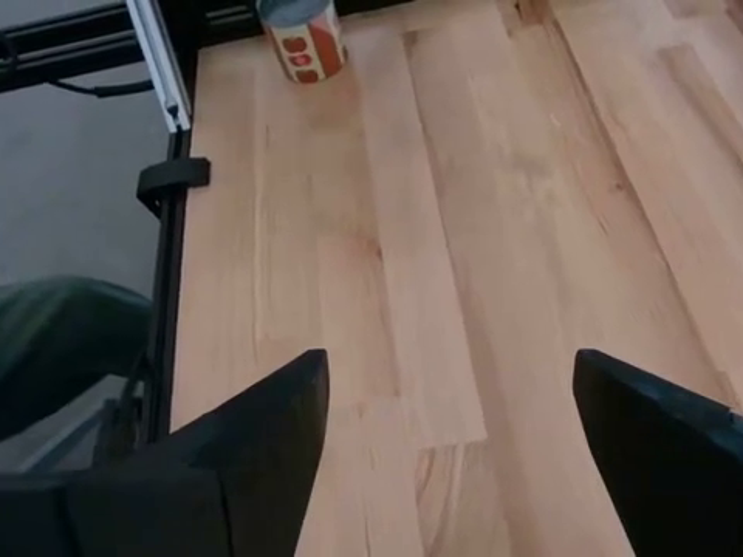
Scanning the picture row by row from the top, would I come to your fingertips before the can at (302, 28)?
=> no
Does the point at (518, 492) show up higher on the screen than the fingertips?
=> no
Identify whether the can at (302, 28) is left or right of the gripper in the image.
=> left
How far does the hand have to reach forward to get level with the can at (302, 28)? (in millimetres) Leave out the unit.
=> 357
